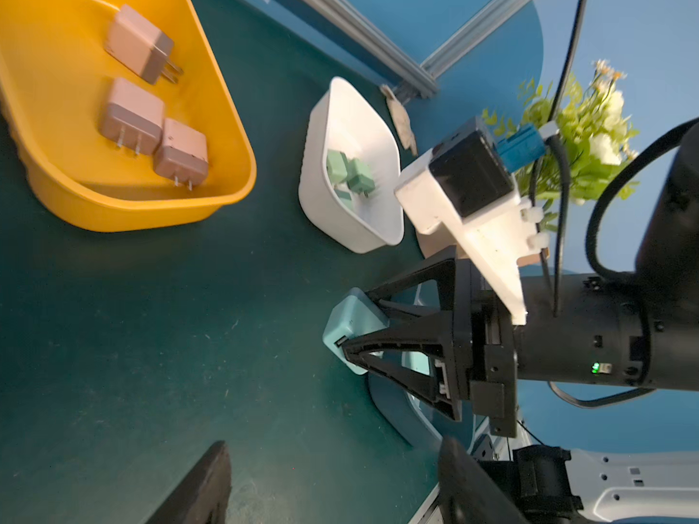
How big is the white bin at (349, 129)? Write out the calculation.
True span ≈ 25.4 cm
Edges: (342, 79), (354, 251)
Span in the image = sqrt((354 - 342)^2 + (251 - 79)^2) = 172 px
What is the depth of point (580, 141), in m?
0.450
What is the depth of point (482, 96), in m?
0.721
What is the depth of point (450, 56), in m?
0.747
